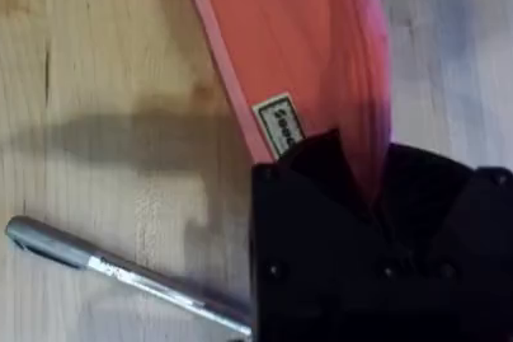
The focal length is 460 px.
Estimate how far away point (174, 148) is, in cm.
25.5
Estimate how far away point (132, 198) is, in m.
0.249
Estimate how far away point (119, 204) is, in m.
0.248
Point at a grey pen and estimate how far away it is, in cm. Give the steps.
Pixel: (52, 244)
Edges: (7, 225), (242, 319)
Apparent span = √((242 − 7)² + (319 − 225)²) = 253 px
Real span ≈ 12.9 cm
Depth = focal length × real span ÷ apparent span = 460 × 12.9 ÷ 253 = 23.5 cm
